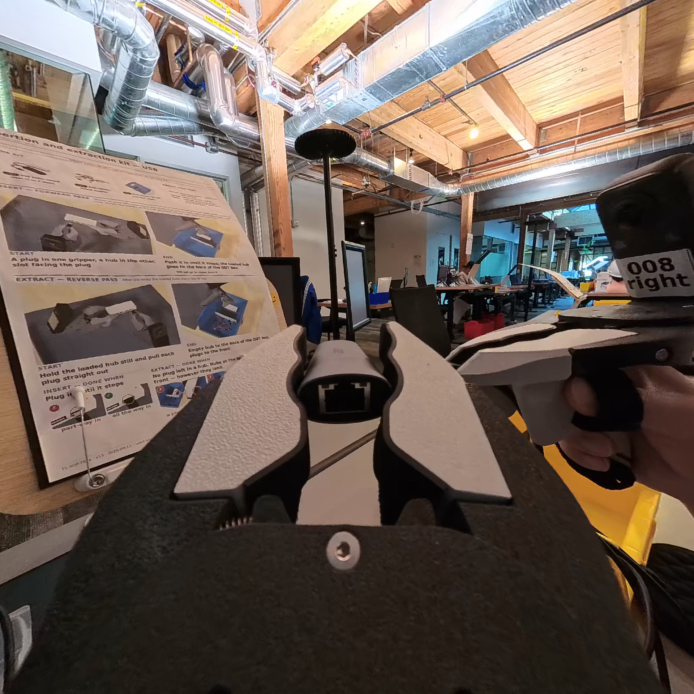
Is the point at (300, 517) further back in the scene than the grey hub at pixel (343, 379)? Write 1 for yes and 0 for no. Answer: 1
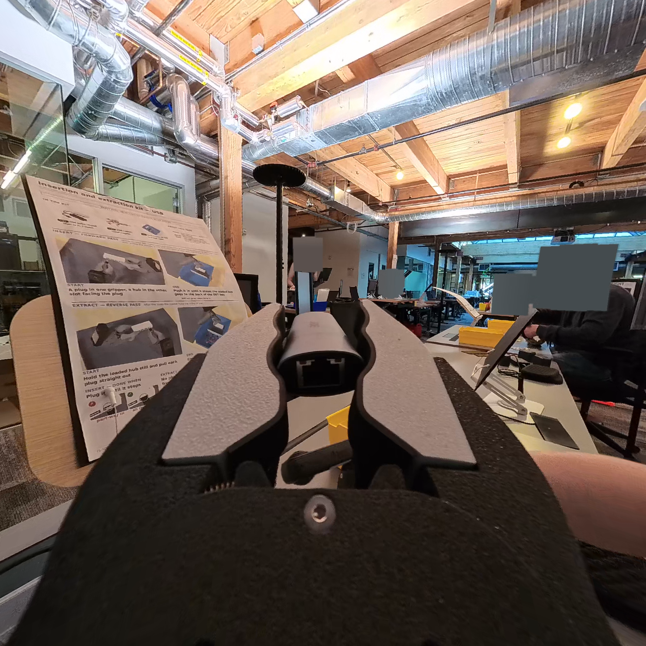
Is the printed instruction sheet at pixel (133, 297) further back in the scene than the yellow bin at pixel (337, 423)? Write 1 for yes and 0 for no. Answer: 0
